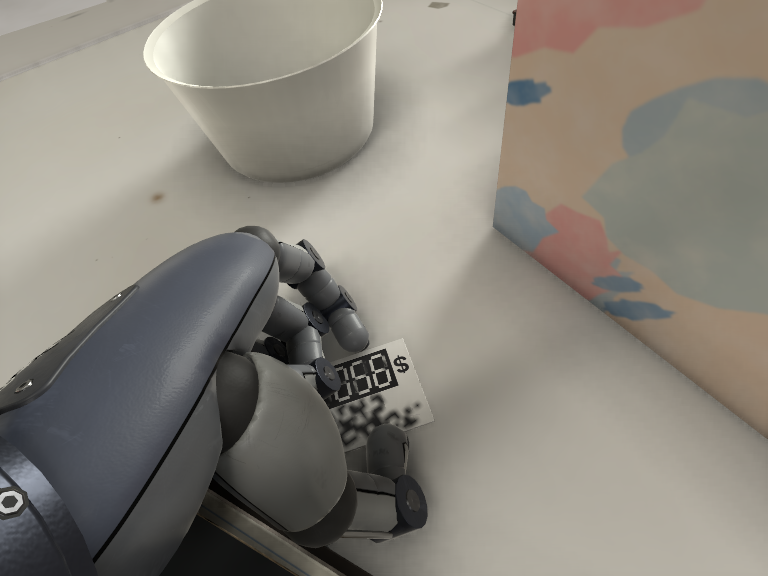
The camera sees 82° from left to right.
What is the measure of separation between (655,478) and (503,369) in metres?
0.063

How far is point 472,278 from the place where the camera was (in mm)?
213

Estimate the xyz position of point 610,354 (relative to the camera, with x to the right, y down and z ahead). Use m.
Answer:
(0.094, 0.028, 0.182)

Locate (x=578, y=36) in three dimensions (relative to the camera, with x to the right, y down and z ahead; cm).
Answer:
(5.9, -7.6, 13.3)

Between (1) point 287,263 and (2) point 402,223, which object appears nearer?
(1) point 287,263

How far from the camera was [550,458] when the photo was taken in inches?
6.35

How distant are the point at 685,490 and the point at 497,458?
2.46 inches

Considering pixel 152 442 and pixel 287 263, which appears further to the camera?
pixel 287 263

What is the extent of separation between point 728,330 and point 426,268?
0.121m

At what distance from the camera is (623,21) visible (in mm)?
120

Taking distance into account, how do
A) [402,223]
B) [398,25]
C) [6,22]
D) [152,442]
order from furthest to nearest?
1. [6,22]
2. [398,25]
3. [402,223]
4. [152,442]

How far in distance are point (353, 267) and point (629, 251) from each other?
12.4 centimetres

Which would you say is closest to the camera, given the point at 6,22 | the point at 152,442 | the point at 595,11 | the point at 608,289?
the point at 152,442

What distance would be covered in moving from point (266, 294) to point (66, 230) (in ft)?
0.747

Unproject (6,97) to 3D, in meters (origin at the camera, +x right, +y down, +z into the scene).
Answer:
(-0.334, -0.169, 0.388)

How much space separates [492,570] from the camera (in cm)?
14.4

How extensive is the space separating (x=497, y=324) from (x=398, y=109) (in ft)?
0.593

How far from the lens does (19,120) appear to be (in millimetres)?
361

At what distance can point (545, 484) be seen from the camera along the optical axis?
15.6 centimetres

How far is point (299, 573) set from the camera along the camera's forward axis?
132 millimetres

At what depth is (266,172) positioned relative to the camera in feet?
0.863

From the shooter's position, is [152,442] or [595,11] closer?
[152,442]

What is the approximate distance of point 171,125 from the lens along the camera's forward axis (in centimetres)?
32.7
